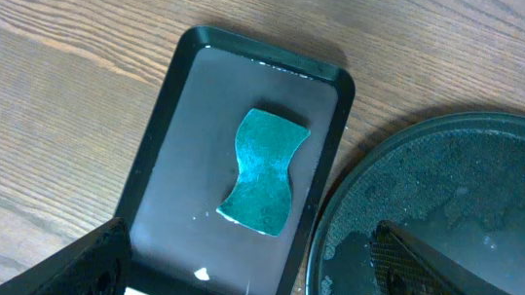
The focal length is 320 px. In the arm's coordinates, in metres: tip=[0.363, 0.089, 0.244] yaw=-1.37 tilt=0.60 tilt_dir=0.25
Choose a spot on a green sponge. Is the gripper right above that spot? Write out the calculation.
Green sponge: at (255, 206)
Spot straight below the gripper: (256, 189)
Error right in the image ≈ 0.000 m
Error up in the image ≈ -0.017 m
Image right, in the arm's axes = (cos(yaw), sin(yaw)) = (cos(-1.37), sin(-1.37)) = (0.199, -0.980)
Image up, in the arm's axes = (-sin(yaw), cos(yaw)) = (0.980, 0.199)
Move = error right × image right + error up × image up = 0.000 × (0.199, -0.980) + (-0.017) × (0.980, 0.199) = (-0.017, -0.003) m
Target = tip + move = (0.363, 0.089) + (-0.017, -0.003) = (0.346, 0.086) m
Length of the move = √((-0.017)² + (-0.003)²) = 0.017 m
Lined up (within 0.02 m)? 0.017 < 0.02, so yes
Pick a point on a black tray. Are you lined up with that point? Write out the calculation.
Black tray: at (232, 75)
Spot straight below the gripper: (256, 189)
Error right in the image ≈ -0.029 m
Error up in the image ≈ 0.125 m
Image right, in the arm's axes = (cos(yaw), sin(yaw)) = (cos(-1.37), sin(-1.37)) = (0.199, -0.980)
Image up, in the arm's axes = (-sin(yaw), cos(yaw)) = (0.980, 0.199)
Move = error right × image right + error up × image up = -0.029 × (0.199, -0.980) + 0.125 × (0.980, 0.199) = (0.117, 0.053) m
Target = tip + move = (0.363, 0.089) + (0.117, 0.053) = (0.480, 0.142) m
Length of the move = √(0.117² + 0.053²) = 0.128 m
Lined up (within 0.02 m)? 0.128 ≥ 0.02, so no
